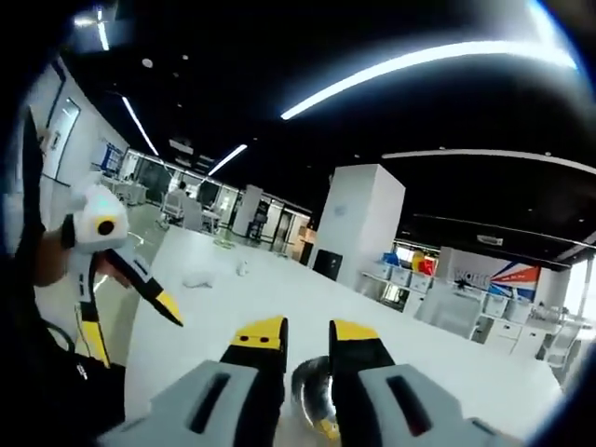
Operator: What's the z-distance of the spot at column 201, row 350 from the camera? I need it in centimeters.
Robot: 27.6
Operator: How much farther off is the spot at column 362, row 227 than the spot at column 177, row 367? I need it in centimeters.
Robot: 275.7
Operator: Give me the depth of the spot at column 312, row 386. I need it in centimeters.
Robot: 20.9
